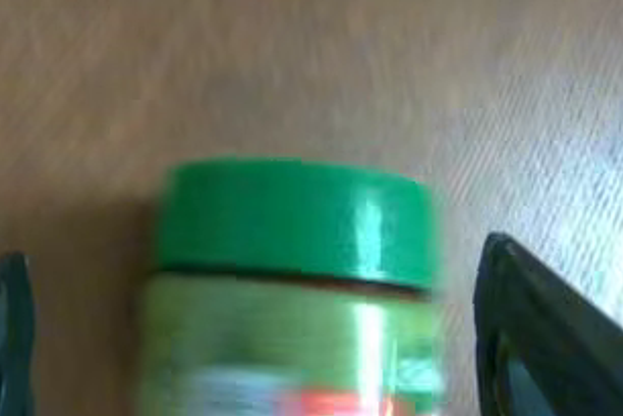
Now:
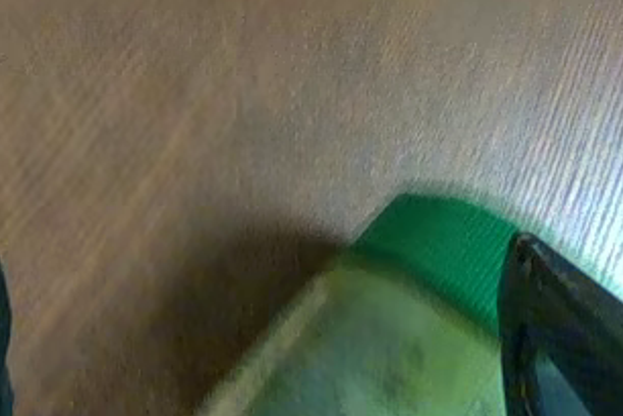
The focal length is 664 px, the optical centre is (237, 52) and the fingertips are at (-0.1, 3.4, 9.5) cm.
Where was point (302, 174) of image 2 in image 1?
[270, 123]
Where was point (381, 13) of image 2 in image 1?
out of view
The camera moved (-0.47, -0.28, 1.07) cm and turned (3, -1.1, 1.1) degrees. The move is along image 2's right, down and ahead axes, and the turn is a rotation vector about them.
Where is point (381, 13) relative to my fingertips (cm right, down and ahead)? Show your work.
Match in image 1: out of view, so can't triangulate
Depth ≈ 22.3 cm
Right of the camera = (x − centre x) × depth ÷ focal length = (381 − 237) × 22.3 ÷ 664 = 4.8 cm
Down from the camera = (y − centre y) × depth ÷ focal length = (13 − 52) × 22.3 ÷ 664 = -1.3 cm
Offset = (right, down, depth) − fingertips = (4.8, -1.3, 22.3) − (-0.1, 3.4, 9.5) = (4.9, -4.7, 12.8) cm
Between the fingers? no
